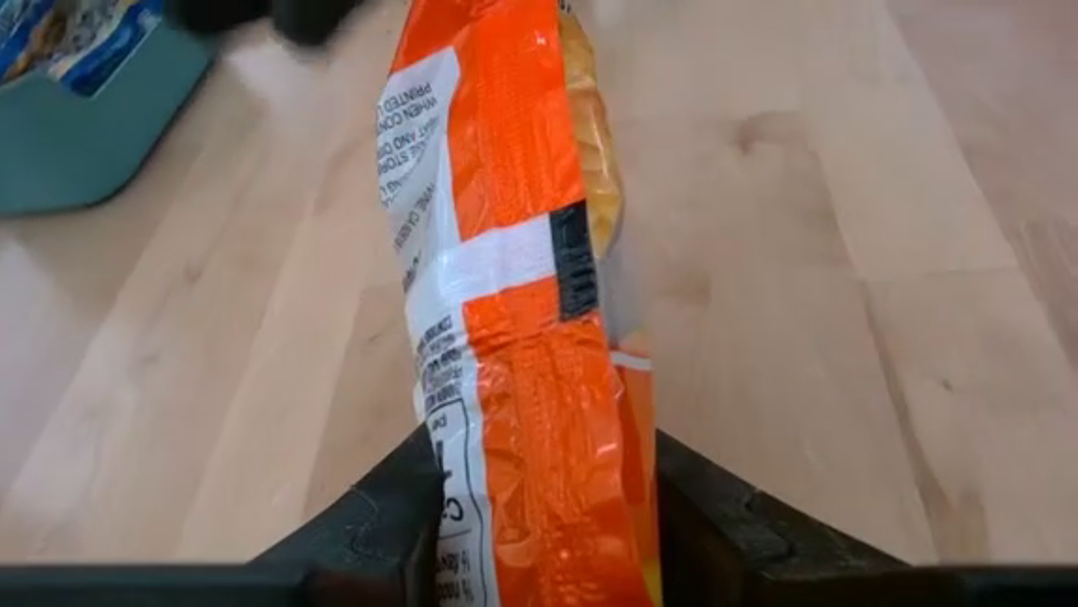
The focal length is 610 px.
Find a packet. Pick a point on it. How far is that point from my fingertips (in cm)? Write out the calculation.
Where the fingertips would meet: at (538, 451), depth ≈ 11.0 cm
Packet: at (500, 186), depth ≈ 7.8 cm
Ahead = object depth − fingertip depth = 7.8 − 11.0 = -3.2 cm
Right of the fingertips ≈ -0.8 cm
Down from the fingertips ≈ -3.9 cm
Straight-line distance = √(ahead² + right² + down²) = √((-3.2)² + (-0.8)² + (-3.9)²) = 5.1 cm
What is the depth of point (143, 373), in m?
0.270
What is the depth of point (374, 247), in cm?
27.8
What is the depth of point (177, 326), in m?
0.282
